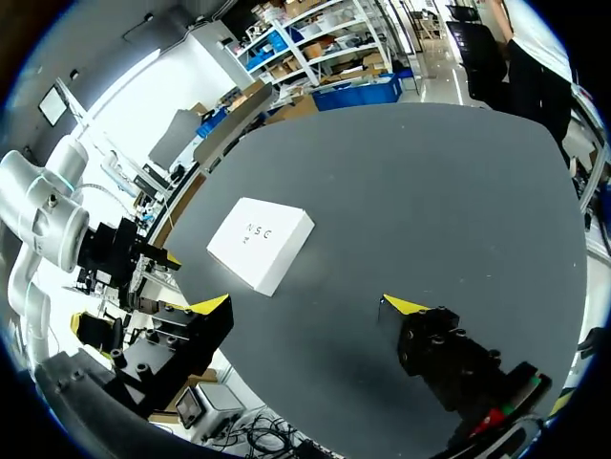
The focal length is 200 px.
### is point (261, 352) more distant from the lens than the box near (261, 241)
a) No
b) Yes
a)

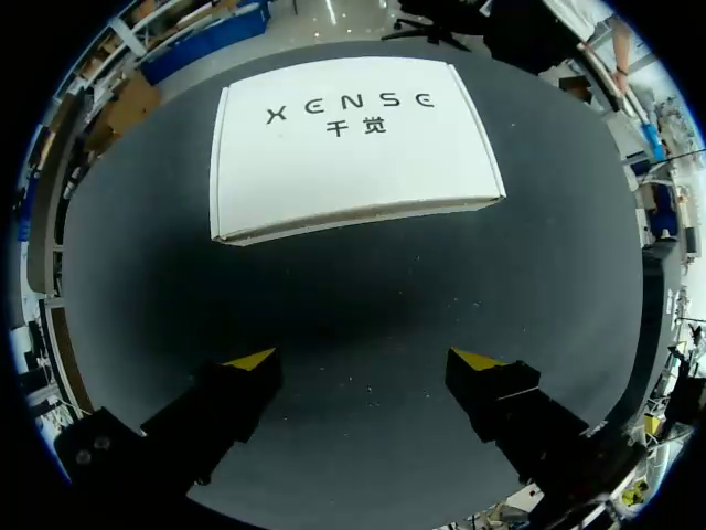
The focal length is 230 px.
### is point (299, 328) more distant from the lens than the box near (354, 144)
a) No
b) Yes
b)

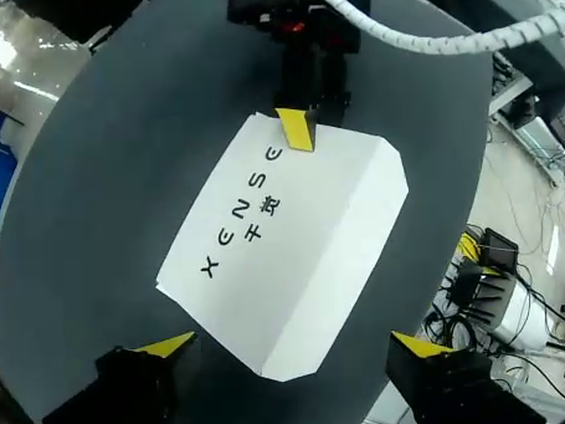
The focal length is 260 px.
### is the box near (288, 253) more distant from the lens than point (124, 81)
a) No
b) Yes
a)

